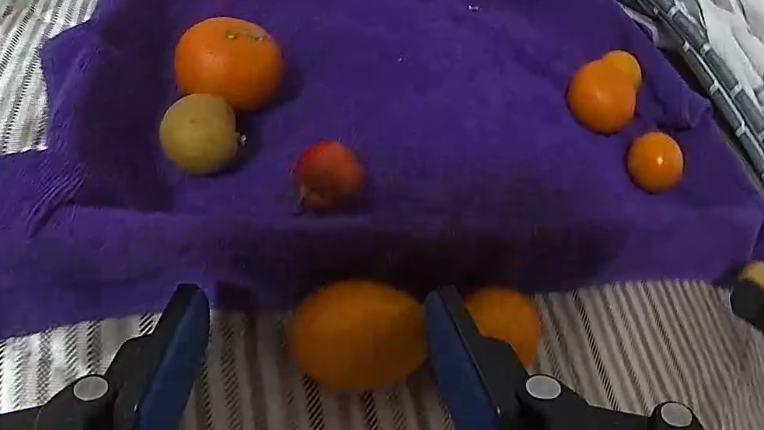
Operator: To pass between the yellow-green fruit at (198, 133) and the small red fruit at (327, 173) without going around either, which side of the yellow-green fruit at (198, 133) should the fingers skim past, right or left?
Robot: right
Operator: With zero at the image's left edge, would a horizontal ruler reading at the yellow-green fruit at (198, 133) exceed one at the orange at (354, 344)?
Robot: no
